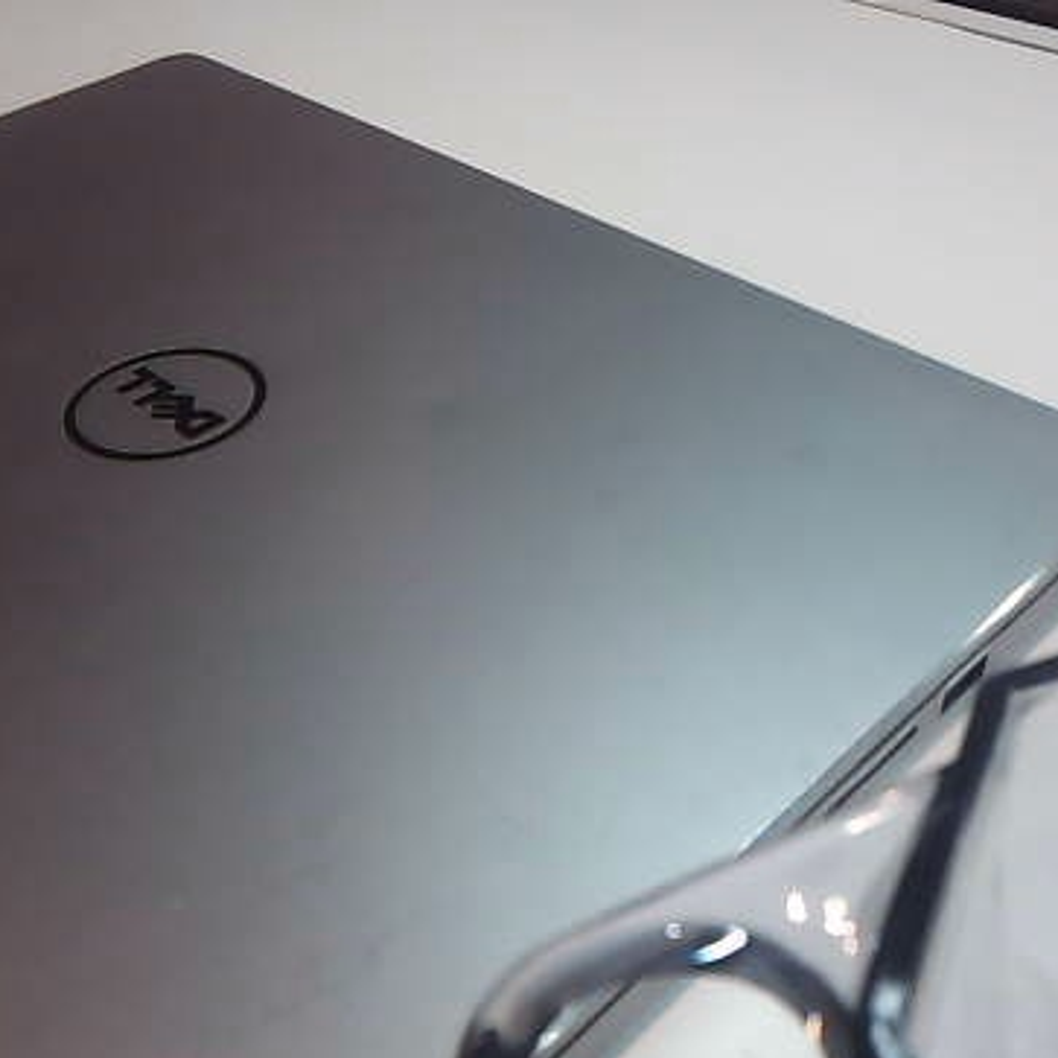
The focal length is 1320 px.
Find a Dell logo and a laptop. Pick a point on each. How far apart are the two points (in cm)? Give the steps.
Dell logo: at (167, 400), depth ≈ 26.0 cm
Laptop: at (278, 566), depth ≈ 22.6 cm
Gap across the image ≈ 4.7 cm
Depth gap = 26.0 - 22.6 = 3.4 cm
Total distance = √(gap across the image² + depth gap²) = √(4.7² + 3.4²) = 5.8 cm
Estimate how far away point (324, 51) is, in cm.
42.8
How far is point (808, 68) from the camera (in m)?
0.401
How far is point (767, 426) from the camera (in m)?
0.246
